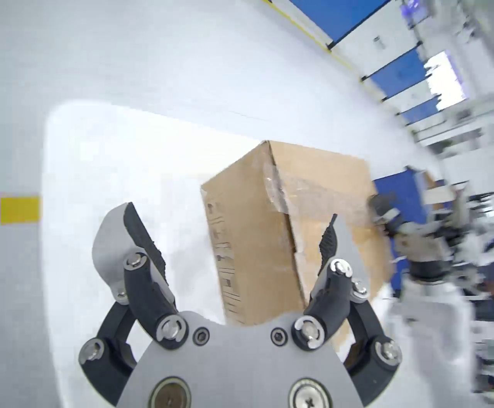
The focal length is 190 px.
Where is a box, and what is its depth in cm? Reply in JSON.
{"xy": [270, 207], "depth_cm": 19.1}
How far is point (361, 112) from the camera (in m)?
3.104
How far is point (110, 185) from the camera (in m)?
0.233
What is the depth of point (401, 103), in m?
4.062
